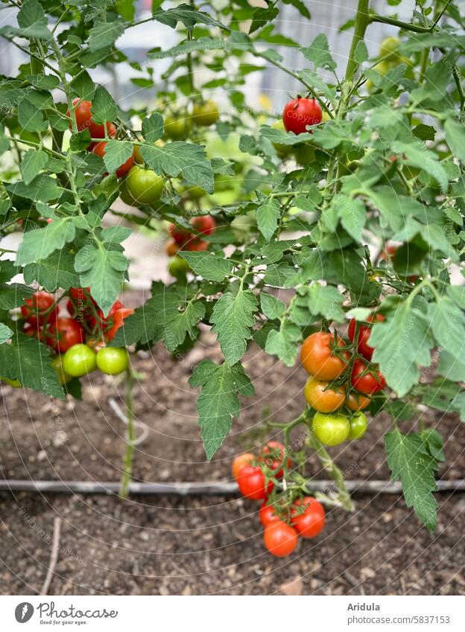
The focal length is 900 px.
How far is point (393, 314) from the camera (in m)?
0.767
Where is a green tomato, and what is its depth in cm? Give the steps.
Location: (144, 185)
Edges: (130, 170), (158, 199)
Size in pixels = sqrt((158 - 130)**2 + (199 - 170)**2) = 40 px
Actual size ~ 4.4 cm
Depth = focal length * actual size / size in pixels = 900 * 4.4 / 40 = 99.0 cm
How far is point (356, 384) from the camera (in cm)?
94.8
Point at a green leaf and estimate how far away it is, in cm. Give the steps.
Location: (413, 473)
Edges: (396, 429), (434, 530)
Size in pixels = sqrt((434 - 396)**2 + (530 - 429)**2) = 108 px
Actual size ~ 11.3 cm
Depth = focal length * actual size / size in pixels = 900 * 11.3 / 108 = 94.2 cm
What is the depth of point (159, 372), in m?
1.639
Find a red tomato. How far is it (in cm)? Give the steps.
Location: (89, 121)
Edges: (73, 104), (113, 137)
Size in pixels = sqrt((113 - 73)**2 + (137 - 104)**2) = 52 px
Actual size ~ 5.7 cm
Depth = focal length * actual size / size in pixels = 900 * 5.7 / 52 = 98.7 cm
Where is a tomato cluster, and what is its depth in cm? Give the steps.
Location: (340, 381)
Edges: (333, 445), (351, 320)
Size in pixels = sqrt((351 - 333)**2 + (445 - 320)**2) = 126 px
Actual size ~ 13.3 cm
Depth = focal length * actual size / size in pixels = 900 * 13.3 / 126 = 95.0 cm
